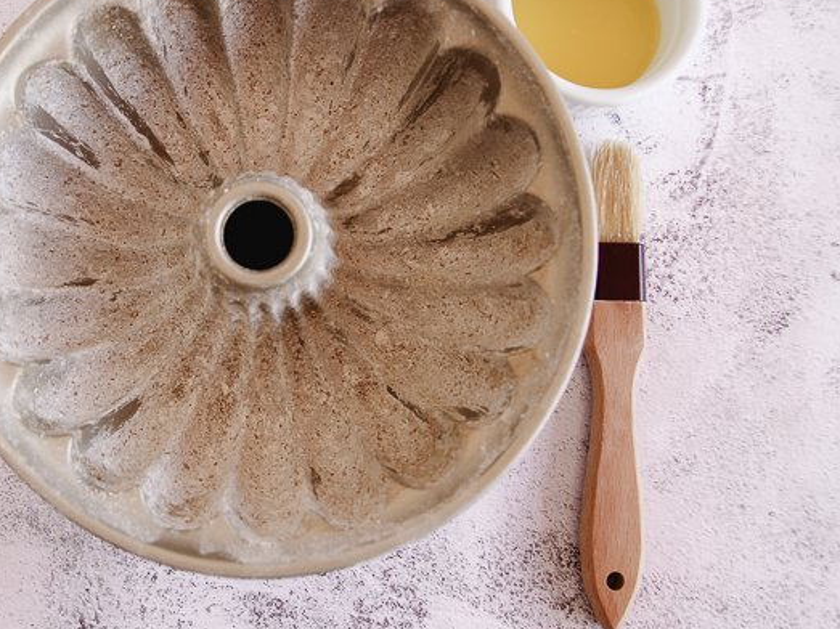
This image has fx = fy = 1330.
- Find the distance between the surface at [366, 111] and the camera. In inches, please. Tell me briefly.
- About 20.4 inches.
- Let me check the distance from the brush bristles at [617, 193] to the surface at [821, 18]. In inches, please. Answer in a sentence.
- The distance is about 5.1 inches.
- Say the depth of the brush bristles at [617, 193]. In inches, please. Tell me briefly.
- Around 21.7 inches.
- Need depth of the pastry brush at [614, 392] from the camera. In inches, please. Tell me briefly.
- Around 21.9 inches.
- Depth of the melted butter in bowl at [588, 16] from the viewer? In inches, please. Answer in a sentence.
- I'd estimate 22.3 inches.
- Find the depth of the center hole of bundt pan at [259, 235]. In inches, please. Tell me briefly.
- About 19.9 inches.
